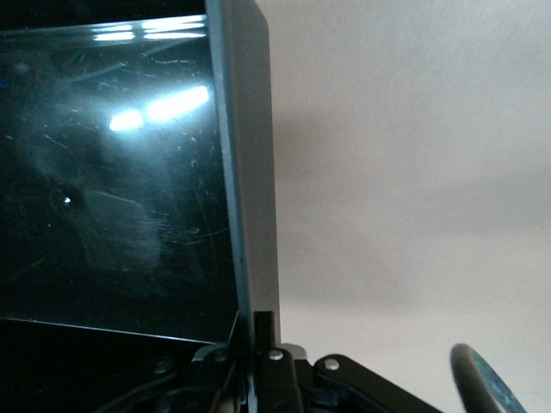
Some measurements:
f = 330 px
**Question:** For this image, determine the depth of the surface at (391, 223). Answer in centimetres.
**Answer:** The surface at (391, 223) sits 28.0 cm from the camera.

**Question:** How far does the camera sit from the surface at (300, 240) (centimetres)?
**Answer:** The camera is separated from the surface at (300, 240) by 30.2 cm.

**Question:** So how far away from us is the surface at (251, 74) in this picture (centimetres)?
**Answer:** The estimated depth of the surface at (251, 74) from the camera is 13.1 cm.

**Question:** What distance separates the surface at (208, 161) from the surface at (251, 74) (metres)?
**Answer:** The direct distance between the surface at (208, 161) and the surface at (251, 74) works out to 0.091 m.

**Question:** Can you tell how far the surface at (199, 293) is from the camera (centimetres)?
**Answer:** From the viewpoint of this photo, the surface at (199, 293) is 24.9 cm away.

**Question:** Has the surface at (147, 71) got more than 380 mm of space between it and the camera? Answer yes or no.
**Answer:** No

